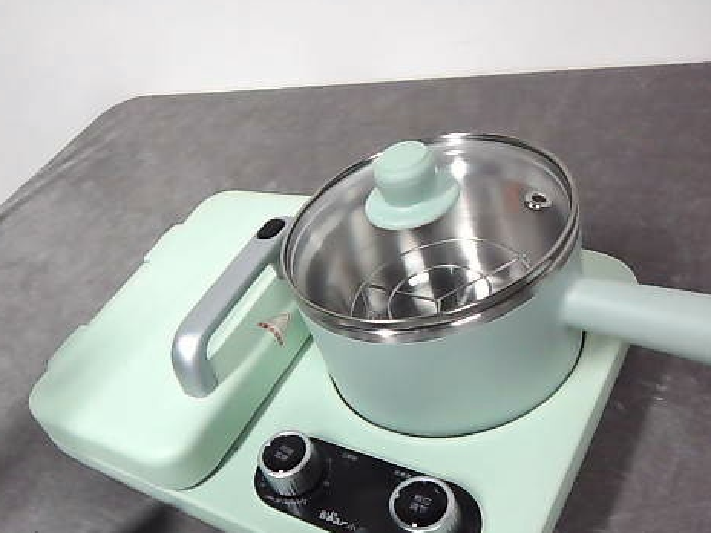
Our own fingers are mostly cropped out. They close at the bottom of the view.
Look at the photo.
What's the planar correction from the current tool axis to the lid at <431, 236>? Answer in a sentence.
Pointing the fingers straight at the lid at <431, 236> calls for a shift of 8.7 centimeters to the right and 0.1 centimeters up.

